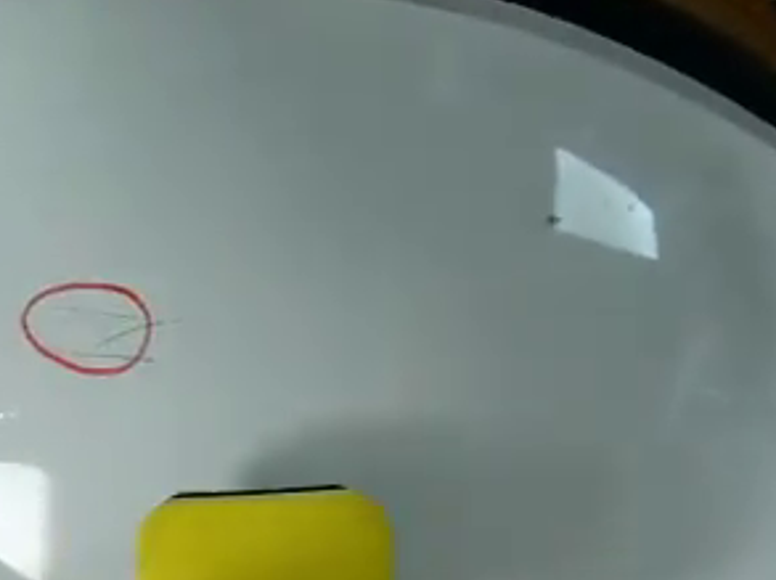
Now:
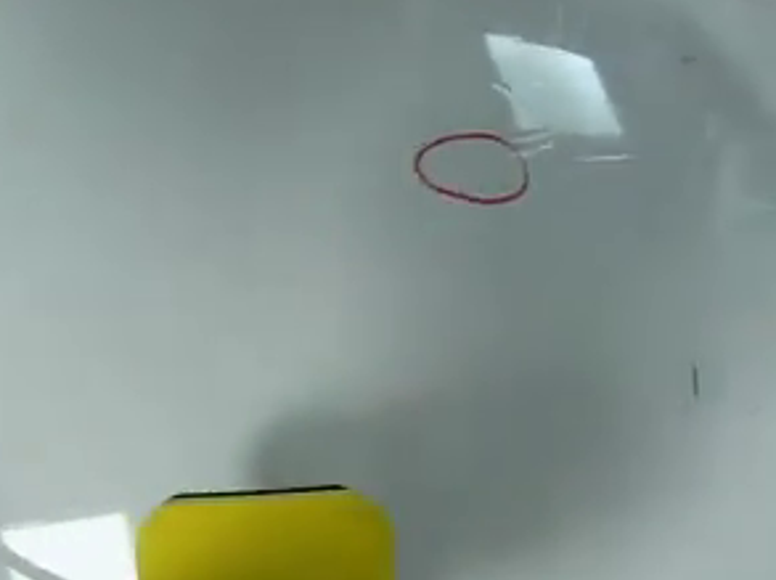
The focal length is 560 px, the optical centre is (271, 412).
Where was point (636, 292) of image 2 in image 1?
hidden
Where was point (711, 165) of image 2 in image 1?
[482, 379]
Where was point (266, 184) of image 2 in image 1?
out of view
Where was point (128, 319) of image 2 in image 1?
out of view
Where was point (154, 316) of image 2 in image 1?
out of view
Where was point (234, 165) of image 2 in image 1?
out of view
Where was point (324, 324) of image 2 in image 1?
out of view
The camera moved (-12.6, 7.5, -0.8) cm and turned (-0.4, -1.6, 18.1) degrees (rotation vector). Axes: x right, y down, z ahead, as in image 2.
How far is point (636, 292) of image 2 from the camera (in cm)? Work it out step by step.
Match in image 1: hidden, so can't triangulate
Depth ≈ 16.6 cm
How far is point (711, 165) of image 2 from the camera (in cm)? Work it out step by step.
Match in image 1: (482, 379)
Lens distortion: too large to triangulate
Depth ≈ 16.6 cm
